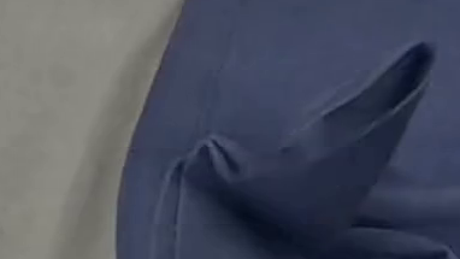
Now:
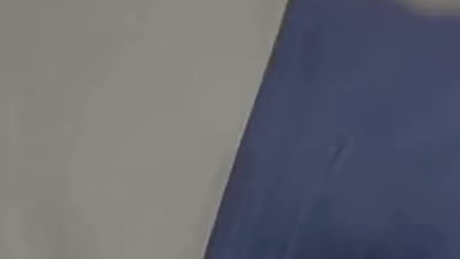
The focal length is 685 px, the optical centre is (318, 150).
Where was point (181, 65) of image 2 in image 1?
out of view
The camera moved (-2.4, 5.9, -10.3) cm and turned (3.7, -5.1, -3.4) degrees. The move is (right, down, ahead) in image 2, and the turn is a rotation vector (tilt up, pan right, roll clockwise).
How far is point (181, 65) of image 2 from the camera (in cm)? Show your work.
Match in image 1: out of view, so can't triangulate
Depth by eye ≈ 30.9 cm
